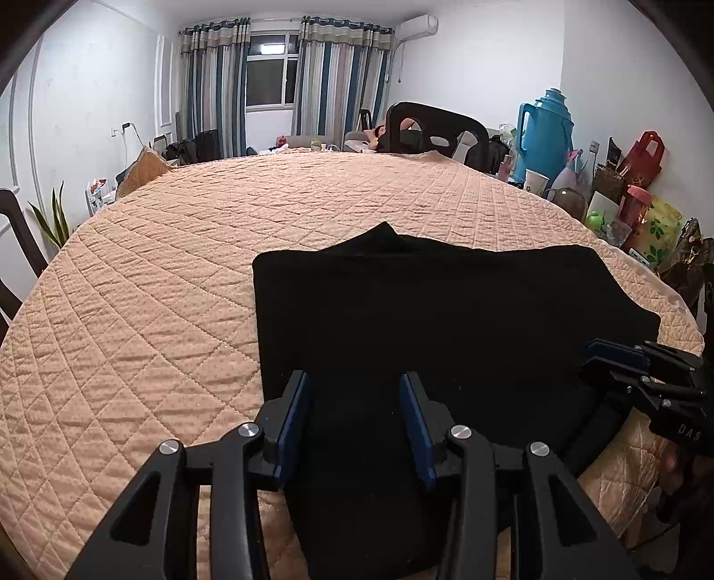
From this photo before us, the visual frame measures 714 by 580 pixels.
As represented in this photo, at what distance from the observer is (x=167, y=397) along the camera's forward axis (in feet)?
0.368

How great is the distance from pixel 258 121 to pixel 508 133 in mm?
3801

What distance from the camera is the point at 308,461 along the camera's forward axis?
0.099m

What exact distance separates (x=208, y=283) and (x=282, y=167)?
377 mm

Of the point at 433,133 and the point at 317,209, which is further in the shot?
the point at 433,133

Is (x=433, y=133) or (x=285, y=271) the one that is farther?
(x=433, y=133)

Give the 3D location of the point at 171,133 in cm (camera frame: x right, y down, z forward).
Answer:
(-248.4, -238.1, 258.2)

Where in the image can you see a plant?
[59, 219]

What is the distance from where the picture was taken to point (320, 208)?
0.305 meters

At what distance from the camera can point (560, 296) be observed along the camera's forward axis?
0.620 ft

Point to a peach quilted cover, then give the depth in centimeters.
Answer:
(179,268), 19.6 centimeters

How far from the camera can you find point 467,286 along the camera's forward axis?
7.36 inches

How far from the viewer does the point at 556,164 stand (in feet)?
1.738

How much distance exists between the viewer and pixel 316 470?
0.098m

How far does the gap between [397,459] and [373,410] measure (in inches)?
1.03

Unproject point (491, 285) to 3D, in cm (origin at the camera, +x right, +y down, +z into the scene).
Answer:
(10.7, -1.6, 19.1)

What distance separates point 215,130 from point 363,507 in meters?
4.262

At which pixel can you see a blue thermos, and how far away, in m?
(547, 130), 0.503 m

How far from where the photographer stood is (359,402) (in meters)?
0.122
